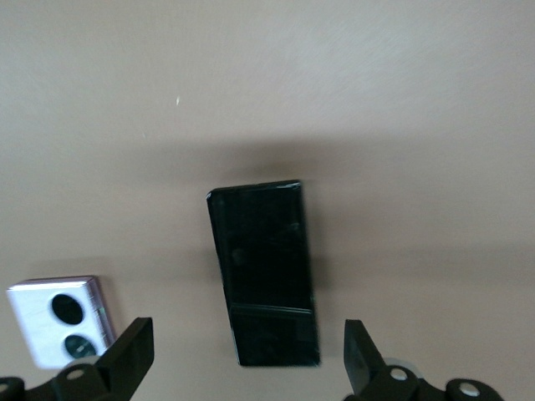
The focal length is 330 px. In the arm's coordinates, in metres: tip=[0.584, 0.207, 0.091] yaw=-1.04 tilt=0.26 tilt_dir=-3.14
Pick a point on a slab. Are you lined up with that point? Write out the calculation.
Slab: at (263, 267)
Going straight down, the gripper lands at: (269, 256)
Gap right in the image ≈ -0.005 m
Gap up in the image ≈ -0.009 m
Image right, in the arm's axes = (cos(yaw), sin(yaw)) = (cos(-1.04), sin(-1.04)) = (0.506, -0.862)
Image up, in the arm's axes = (-sin(yaw), cos(yaw)) = (0.862, 0.506)
Move = gap right × image right + gap up × image up = -0.005 × (0.506, -0.862) + (-0.009) × (0.862, 0.506) = (-0.010, 0.000) m
Goal = tip + move = (0.584, 0.207) + (-0.010, 0.000) = (0.574, 0.207) m
Length of the move = √((-0.010)² + 0.000²) = 0.010 m
Lined up (within 0.02 m)? 0.010 < 0.02, so yes
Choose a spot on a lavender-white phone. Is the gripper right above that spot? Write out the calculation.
Lavender-white phone: at (61, 322)
Going straight down, the gripper lands at: (269, 256)
Gap right in the image ≈ -0.186 m
Gap up in the image ≈ -0.073 m
Image right, in the arm's axes = (cos(yaw), sin(yaw)) = (cos(-1.04), sin(-1.04)) = (0.506, -0.862)
Image up, in the arm's axes = (-sin(yaw), cos(yaw)) = (0.862, 0.506)
Move = gap right × image right + gap up × image up = -0.186 × (0.506, -0.862) + (-0.073) × (0.862, 0.506) = (-0.157, 0.123) m
Goal = tip + move = (0.584, 0.207) + (-0.157, 0.123) = (0.427, 0.330) m
Length of the move = √((-0.157)² + 0.123²) = 0.199 m
Lined up (within 0.02 m)? 0.199 ≥ 0.02, so no
